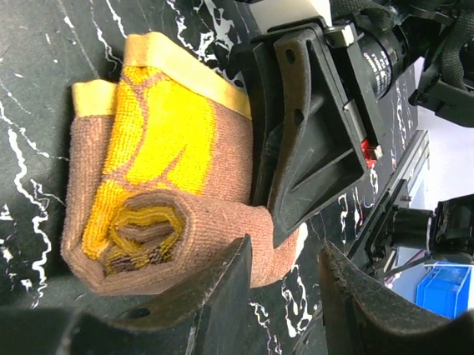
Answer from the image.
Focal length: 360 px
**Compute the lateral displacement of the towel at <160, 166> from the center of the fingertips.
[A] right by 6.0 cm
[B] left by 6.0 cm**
[B] left by 6.0 cm

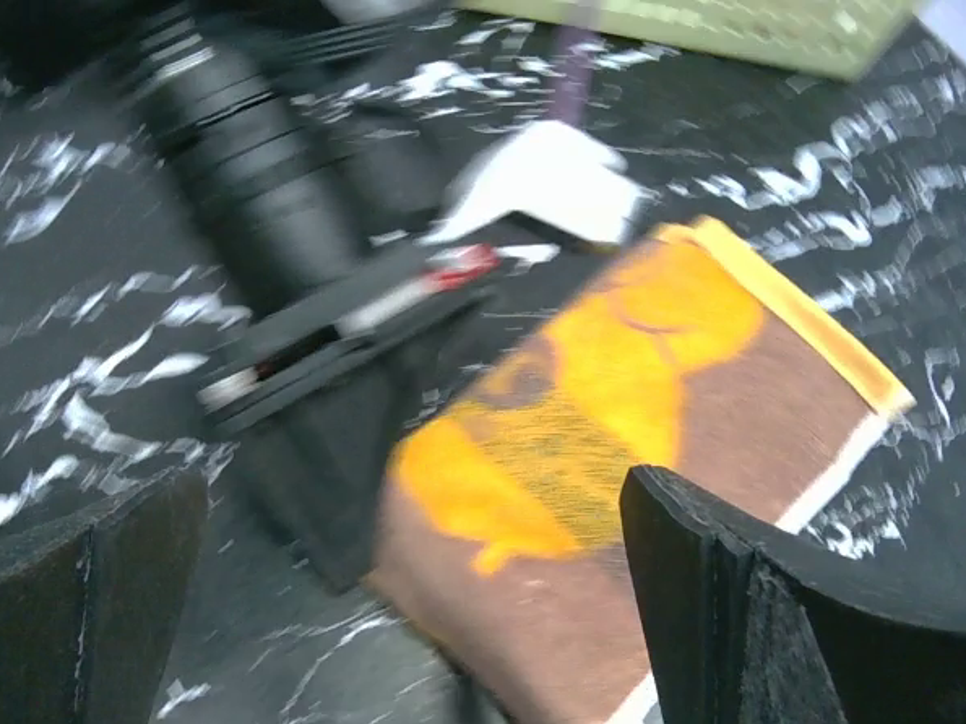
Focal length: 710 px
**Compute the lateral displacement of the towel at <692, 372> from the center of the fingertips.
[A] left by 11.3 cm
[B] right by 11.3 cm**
[B] right by 11.3 cm

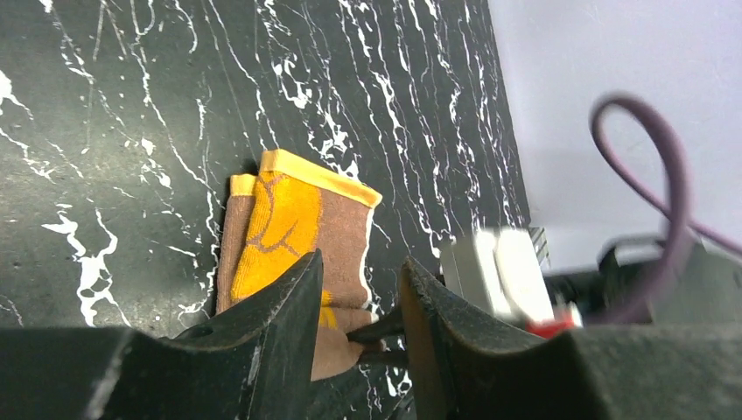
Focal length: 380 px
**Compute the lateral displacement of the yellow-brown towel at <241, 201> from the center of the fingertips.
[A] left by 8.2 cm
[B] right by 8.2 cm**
[A] left by 8.2 cm

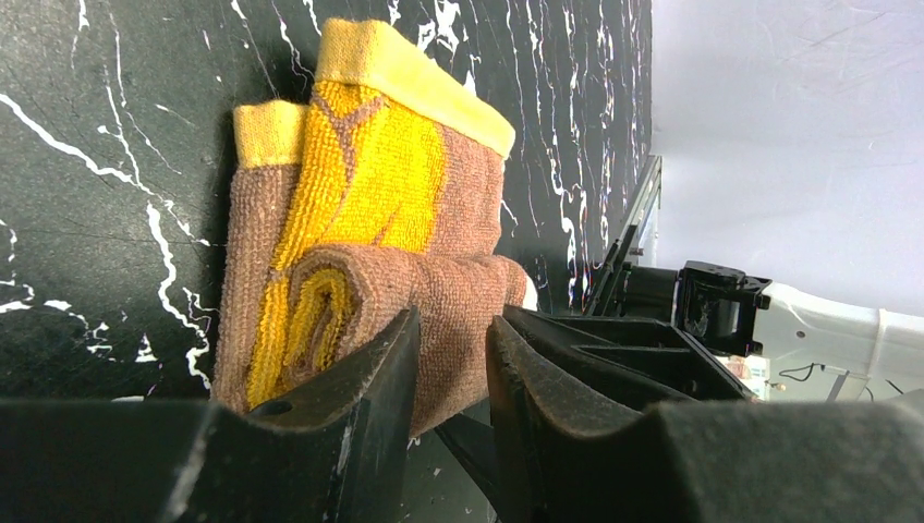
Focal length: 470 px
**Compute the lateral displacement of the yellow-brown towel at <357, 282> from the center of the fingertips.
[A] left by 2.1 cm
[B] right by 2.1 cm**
[A] left by 2.1 cm

